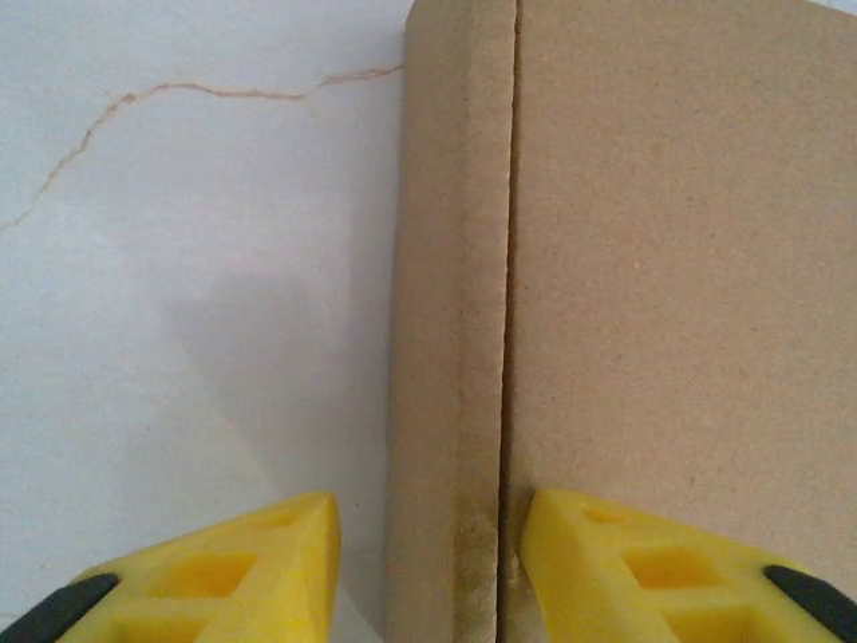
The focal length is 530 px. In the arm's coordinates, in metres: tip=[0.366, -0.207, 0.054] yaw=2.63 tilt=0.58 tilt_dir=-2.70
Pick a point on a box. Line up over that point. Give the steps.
Box: pixel (626, 307)
Going straight down, the gripper lands at: (438, 516)
Error right in the picture ~ 0.034 m
Error up in the picture ~ 0.036 m
Picture right, in the arm's axes = (cos(yaw), sin(yaw)) = (cos(2.63), sin(2.63)) = (-0.872, 0.490)
Picture up, in the arm's axes = (-sin(yaw), cos(yaw)) = (-0.490, -0.872)
Move = error right * picture right + error up * picture up = 0.034 * (-0.872, 0.490) + 0.036 * (-0.490, -0.872) = (-0.047, -0.015) m
Target = tip + move = (0.366, -0.207) + (-0.047, -0.015) = (0.319, -0.222) m
Length of the move = sqrt((-0.047)**2 + (-0.015)**2) = 0.049 m
Lined up to begin with (within 0.02 m)? 0.049 >= 0.02, so no
